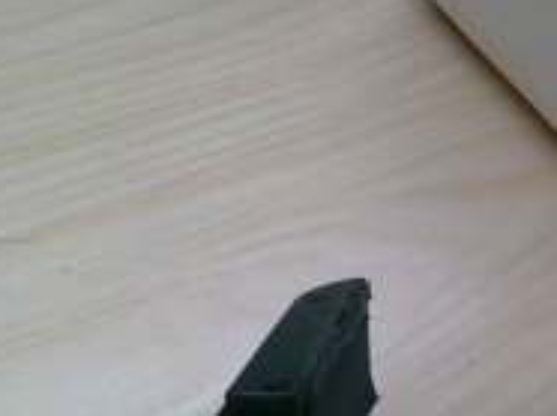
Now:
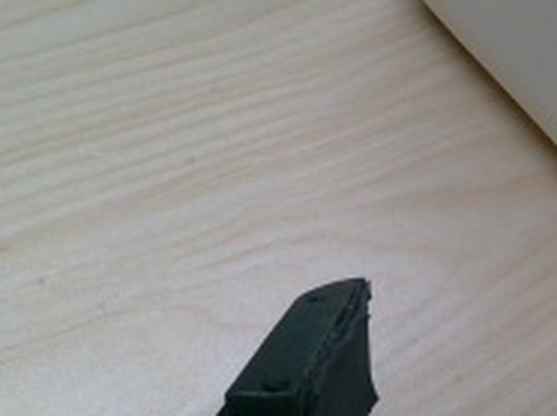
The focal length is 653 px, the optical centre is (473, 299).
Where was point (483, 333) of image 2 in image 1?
[493, 320]
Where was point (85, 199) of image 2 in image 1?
[107, 191]
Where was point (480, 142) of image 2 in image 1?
[490, 136]
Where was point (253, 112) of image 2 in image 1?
[268, 107]
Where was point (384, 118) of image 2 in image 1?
[396, 113]
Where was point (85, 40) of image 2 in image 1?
[105, 38]
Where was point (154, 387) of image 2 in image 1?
[175, 371]
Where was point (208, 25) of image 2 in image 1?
[224, 23]
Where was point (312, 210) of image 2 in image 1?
[327, 202]
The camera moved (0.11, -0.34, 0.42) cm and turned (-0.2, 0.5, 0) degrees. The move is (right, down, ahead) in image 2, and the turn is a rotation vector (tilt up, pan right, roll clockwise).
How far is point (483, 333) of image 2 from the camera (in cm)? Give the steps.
Match in image 1: (493, 320)
Lens distortion: small
With the camera's turn undone = (493, 320) rotated by (0.2, -0.5, 0) degrees = (487, 318)
Disparity in y = 318 − 333 = -15 px
Pixels from centre = 318 − 299 = 19 px
Depth = (focal length × move down − pixels from centre × move ahead) / disparity = (653 × (-0.34) − 19 × 0.42) / (-15) = (-222.02 − 7.98) / (-15) = -230 / (-15) = 15.3 cm
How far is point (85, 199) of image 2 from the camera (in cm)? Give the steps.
Match in image 1: (107, 191)
Lens distortion: small
With the camera's turn undone = (107, 191) rotated by (0.2, -0.5, 0) degrees = (99, 188)
Disparity in x = 99 − 85 = 14 px
Pixels from centre = 99 − 473 = -374 px
Depth = (focal length × move right − pixels from centre × move ahead) / disparity = (653 × 0.11 − (-374) × 0.42) / 14 = (71.83 − (-157.08)) / 14 = 228.91 / 14 = 16.4 cm
